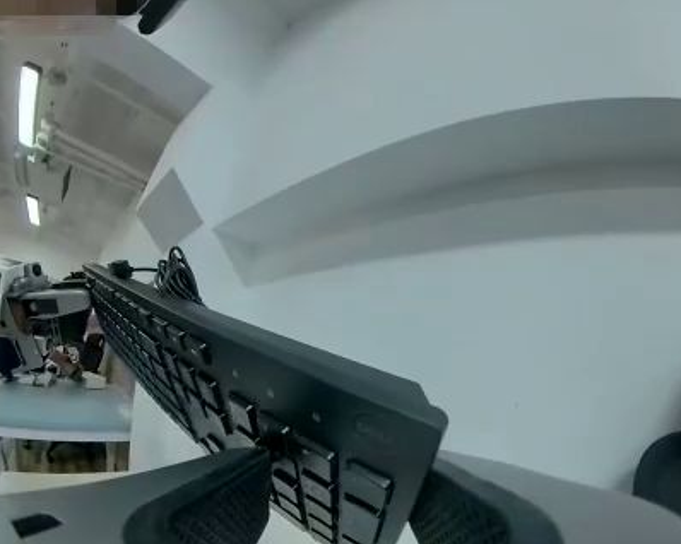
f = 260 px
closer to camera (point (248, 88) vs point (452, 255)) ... point (452, 255)
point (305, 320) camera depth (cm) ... 63.2
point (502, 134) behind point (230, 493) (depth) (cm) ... 34.0
